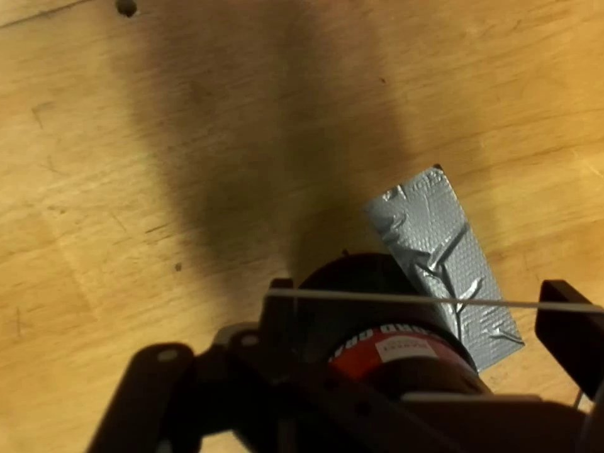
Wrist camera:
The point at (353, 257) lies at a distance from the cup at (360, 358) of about 85 mm.
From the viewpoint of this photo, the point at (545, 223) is 259 mm away.
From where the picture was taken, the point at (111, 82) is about 237 mm away.
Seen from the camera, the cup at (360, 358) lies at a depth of 181 mm.
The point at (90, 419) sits 276 mm from the camera.
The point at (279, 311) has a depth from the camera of 132 mm.
